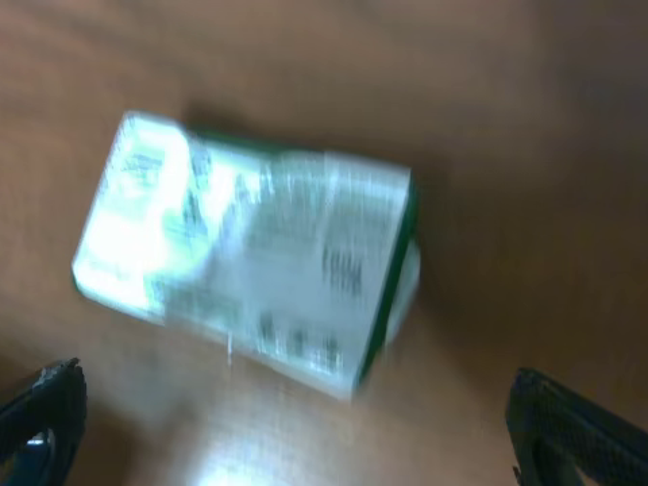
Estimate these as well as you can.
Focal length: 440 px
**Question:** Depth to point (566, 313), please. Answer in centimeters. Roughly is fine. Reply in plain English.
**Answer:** Seen from the camera, point (566, 313) lies at a depth of 13 centimeters.

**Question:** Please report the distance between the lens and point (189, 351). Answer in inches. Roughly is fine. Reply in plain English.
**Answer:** The estimated depth of point (189, 351) from the camera is 6 inches.

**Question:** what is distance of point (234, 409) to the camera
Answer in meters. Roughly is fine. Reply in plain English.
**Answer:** The z-distance from the camera to point (234, 409) is 0.14 meters.

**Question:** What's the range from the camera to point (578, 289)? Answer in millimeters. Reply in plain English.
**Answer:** In camera coordinates, point (578, 289) has a depth of 135 millimeters.

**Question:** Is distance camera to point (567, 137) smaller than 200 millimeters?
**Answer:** yep

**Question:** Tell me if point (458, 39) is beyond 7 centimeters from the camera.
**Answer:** yep

